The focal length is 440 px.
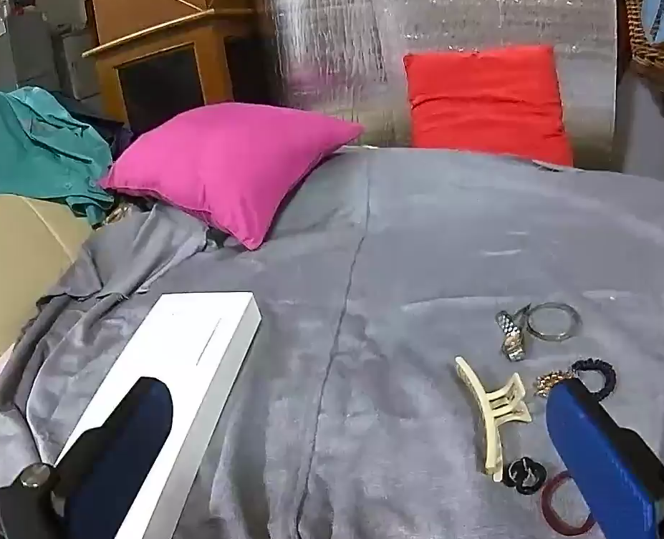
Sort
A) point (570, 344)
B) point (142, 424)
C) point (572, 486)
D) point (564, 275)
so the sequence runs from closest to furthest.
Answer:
point (142, 424) < point (572, 486) < point (570, 344) < point (564, 275)

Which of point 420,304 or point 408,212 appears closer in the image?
point 420,304

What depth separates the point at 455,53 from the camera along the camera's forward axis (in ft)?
3.33

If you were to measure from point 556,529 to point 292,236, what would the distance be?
59.3cm

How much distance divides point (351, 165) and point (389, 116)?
427mm

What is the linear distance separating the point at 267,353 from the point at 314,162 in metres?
0.44

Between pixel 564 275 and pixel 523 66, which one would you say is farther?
pixel 523 66

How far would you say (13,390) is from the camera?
46.5cm

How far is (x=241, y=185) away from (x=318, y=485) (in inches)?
19.42

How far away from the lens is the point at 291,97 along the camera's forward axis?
1.22 metres

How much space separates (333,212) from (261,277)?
212 mm

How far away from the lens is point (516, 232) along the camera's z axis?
64.6 cm

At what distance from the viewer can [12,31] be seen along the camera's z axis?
2.87 metres

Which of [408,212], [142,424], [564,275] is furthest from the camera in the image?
[408,212]

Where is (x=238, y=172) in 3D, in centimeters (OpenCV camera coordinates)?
(-15.3, -15.7, 69.7)

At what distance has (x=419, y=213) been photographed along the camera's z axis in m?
0.76

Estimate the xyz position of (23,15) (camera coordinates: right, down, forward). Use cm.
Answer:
(-305.0, -241.4, 293.4)

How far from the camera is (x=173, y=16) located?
0.94 metres

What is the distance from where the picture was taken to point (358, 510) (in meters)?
0.31

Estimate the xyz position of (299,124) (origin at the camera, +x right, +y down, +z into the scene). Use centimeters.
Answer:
(-6.3, -27.6, 80.4)

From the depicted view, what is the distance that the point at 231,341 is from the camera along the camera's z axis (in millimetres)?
452

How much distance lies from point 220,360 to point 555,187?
2.206ft

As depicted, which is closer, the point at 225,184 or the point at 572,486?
the point at 572,486
